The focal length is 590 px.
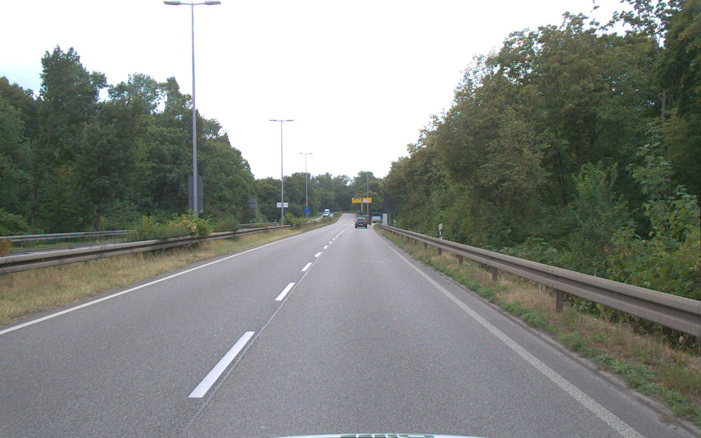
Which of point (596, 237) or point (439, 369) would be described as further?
point (596, 237)

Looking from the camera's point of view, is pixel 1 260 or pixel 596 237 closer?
pixel 1 260

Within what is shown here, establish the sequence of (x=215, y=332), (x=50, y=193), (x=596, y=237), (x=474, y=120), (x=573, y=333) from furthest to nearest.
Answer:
(x=50, y=193)
(x=474, y=120)
(x=596, y=237)
(x=215, y=332)
(x=573, y=333)

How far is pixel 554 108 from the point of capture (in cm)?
2927

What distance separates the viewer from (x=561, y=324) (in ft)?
26.0

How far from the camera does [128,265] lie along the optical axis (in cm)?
1590

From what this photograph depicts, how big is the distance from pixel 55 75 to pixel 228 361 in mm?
43614

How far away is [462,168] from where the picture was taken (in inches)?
1080

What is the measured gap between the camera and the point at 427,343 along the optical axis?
731cm

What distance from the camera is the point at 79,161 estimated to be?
48.6 meters

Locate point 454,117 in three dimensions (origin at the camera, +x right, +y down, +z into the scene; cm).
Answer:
(458, -436, 2754)

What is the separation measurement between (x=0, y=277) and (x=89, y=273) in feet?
9.90

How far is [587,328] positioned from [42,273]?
10289 mm

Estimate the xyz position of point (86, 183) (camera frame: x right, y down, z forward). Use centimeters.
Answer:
(-2061, -235, 4500)

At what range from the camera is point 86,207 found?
4790 centimetres

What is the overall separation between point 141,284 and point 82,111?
36.5 m

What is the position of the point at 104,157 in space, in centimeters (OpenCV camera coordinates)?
(-1993, -436, 4671)

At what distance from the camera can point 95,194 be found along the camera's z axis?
153ft

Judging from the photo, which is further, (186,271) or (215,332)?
(186,271)

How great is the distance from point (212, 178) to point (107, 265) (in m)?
63.9

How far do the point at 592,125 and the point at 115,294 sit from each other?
2567cm

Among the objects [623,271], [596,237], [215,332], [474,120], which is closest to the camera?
[215,332]

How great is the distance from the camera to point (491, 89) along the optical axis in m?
31.5
